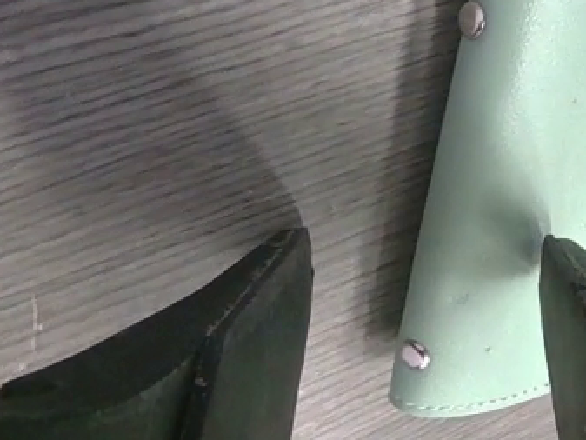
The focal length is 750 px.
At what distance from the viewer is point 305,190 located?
0.148 m

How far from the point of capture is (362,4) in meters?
0.129

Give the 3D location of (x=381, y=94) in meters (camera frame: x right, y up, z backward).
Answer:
(0.017, 0.024, -0.141)

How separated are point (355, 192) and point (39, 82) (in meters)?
0.061

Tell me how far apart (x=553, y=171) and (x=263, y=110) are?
0.194ft

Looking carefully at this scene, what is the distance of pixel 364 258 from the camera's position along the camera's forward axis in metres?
0.163

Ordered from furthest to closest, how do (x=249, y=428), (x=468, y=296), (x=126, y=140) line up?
(x=468, y=296) > (x=126, y=140) > (x=249, y=428)

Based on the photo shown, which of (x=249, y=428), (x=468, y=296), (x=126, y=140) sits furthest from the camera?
(x=468, y=296)

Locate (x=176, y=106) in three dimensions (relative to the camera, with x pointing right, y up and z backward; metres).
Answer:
(-0.019, 0.019, -0.130)

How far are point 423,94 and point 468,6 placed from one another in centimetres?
2.0

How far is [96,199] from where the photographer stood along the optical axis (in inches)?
5.33

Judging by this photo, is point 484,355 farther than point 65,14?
Yes

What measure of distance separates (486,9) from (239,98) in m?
0.046

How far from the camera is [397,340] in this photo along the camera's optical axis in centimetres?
18.0

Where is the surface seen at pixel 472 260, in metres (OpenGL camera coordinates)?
(0.037, -0.008, -0.152)

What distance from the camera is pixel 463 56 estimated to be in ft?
0.445

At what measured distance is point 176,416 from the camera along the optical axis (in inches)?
3.03

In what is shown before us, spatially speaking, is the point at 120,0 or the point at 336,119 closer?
the point at 120,0

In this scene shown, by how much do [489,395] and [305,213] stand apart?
6.3 centimetres

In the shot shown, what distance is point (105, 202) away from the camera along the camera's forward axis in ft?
0.446

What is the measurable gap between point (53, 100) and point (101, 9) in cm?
1.6

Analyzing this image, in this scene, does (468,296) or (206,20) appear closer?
(206,20)

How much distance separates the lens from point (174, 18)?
0.121m
